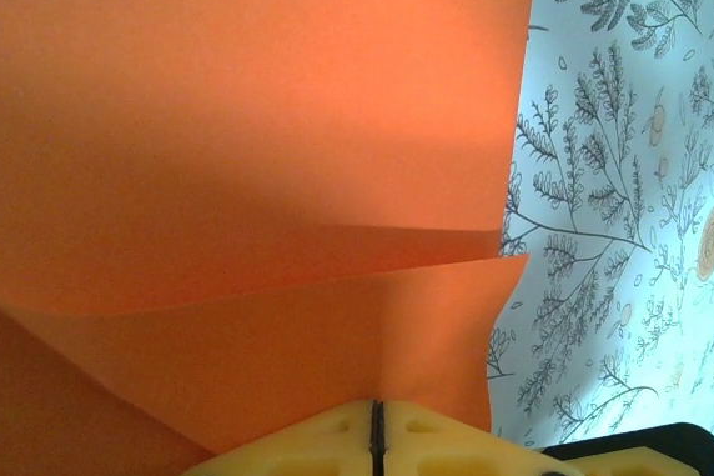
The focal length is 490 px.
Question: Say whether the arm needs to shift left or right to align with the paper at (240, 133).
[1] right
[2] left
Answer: 2

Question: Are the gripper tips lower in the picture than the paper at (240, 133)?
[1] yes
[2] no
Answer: 1

